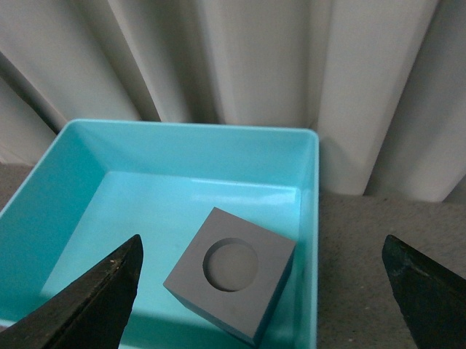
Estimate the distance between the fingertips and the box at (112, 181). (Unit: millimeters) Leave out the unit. 394
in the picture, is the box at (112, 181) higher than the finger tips yes
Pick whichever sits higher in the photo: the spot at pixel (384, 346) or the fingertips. the fingertips
